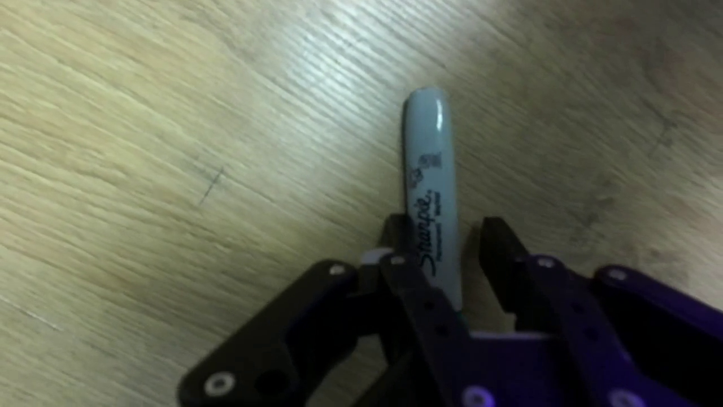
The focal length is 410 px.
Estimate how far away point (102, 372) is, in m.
0.17
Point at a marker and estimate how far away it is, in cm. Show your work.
Pixel: (430, 147)
Endpoints: (404, 202), (456, 198)
Span in pixels = sqrt((456 - 404)**2 + (202 - 198)**2) = 52 px
Actual span ~ 2.0 cm
Distance = focal length * actual span / span in pixels = 410 * 2.0 / 52 = 15.8 cm
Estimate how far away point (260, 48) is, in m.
0.17
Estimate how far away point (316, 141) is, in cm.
17.0
